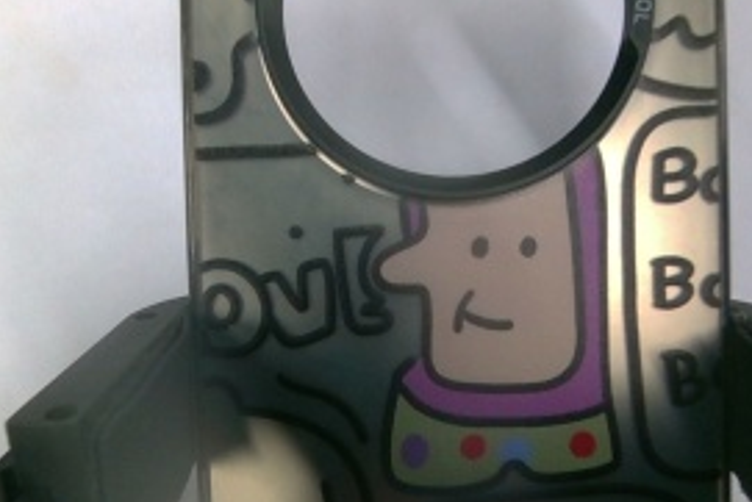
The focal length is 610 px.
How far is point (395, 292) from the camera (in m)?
0.08
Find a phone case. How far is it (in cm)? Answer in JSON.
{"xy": [459, 162], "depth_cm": 12.5}
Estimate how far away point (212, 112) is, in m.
0.08
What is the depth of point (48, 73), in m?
0.14
